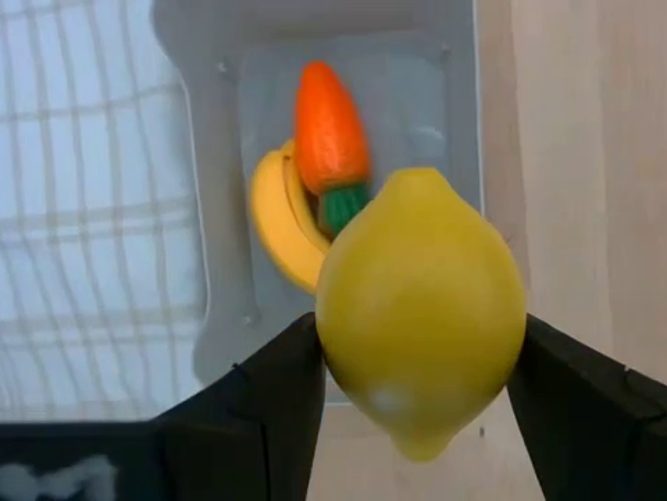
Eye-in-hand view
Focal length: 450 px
Check whether the width of the round yellow fruit at (418, 291) is under 2 centimeters. Yes or no? no
What's nearer the camera in this picture, the curved banana at (295, 248) or the round yellow fruit at (418, 291)? the round yellow fruit
